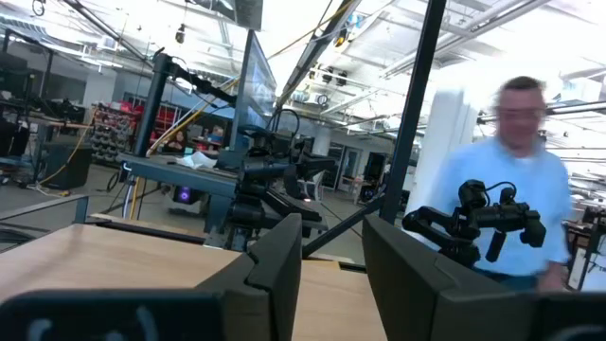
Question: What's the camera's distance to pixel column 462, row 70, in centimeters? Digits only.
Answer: 356

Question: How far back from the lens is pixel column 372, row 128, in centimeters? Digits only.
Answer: 466

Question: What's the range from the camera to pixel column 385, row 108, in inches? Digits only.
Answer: 181

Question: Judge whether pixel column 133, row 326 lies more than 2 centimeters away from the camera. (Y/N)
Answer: Y

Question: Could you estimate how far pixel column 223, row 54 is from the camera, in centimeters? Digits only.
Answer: 409

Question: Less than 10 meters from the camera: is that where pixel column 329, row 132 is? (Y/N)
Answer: Y

